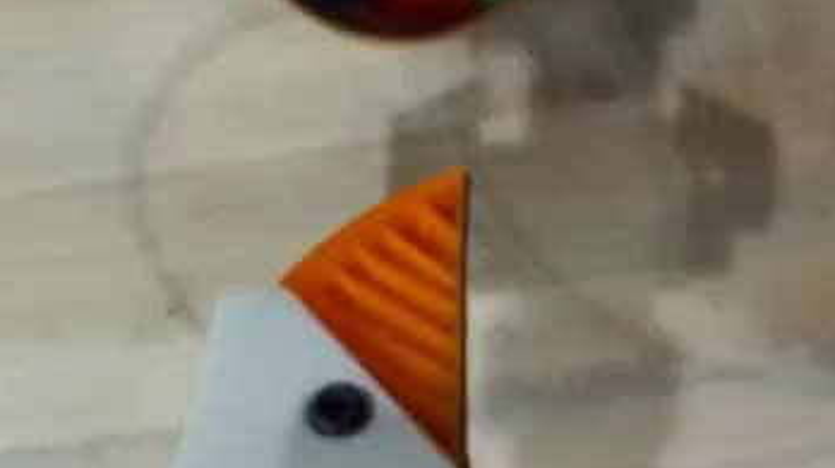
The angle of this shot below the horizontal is 86°.
